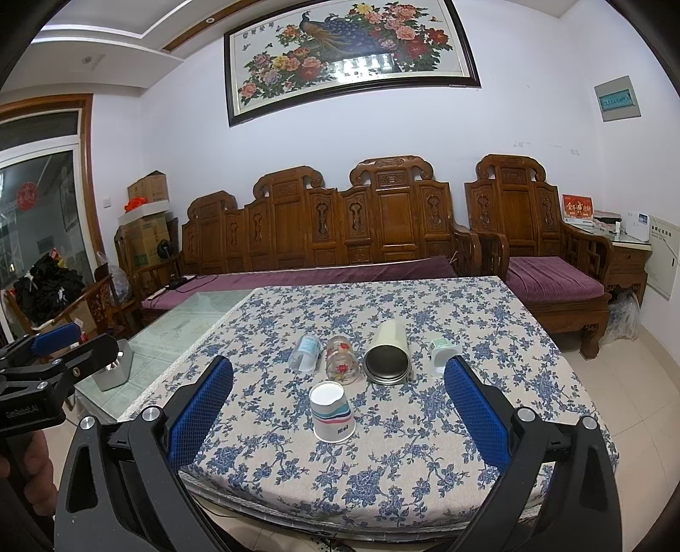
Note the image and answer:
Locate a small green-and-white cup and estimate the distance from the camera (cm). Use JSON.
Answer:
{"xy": [442, 353], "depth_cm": 46.0}

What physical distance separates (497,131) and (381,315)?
1485mm

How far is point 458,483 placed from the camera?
0.25 m

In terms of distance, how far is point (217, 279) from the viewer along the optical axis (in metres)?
1.75

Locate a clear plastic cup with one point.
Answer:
(305, 353)

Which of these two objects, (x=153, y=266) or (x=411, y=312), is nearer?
(x=411, y=312)

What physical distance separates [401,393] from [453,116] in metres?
1.64

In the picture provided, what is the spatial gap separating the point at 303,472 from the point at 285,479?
29 millimetres

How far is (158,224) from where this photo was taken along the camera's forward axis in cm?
180.7

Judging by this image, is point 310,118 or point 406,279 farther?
point 310,118

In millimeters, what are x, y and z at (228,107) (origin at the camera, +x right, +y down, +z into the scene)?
(-856, -1390, 1551)

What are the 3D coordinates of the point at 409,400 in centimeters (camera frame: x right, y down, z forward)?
(12.8, 20.4, 42.6)

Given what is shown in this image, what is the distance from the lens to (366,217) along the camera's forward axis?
1582 millimetres

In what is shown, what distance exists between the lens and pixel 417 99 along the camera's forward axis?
1.30 meters

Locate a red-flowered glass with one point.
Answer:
(341,360)

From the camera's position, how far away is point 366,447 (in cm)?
34.5

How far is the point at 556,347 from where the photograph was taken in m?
0.44

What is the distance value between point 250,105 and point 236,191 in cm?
68.5

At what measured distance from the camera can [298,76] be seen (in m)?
1.38

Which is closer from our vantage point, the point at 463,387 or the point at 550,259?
the point at 463,387

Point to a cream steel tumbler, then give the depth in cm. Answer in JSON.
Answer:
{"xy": [388, 357], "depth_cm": 48.9}
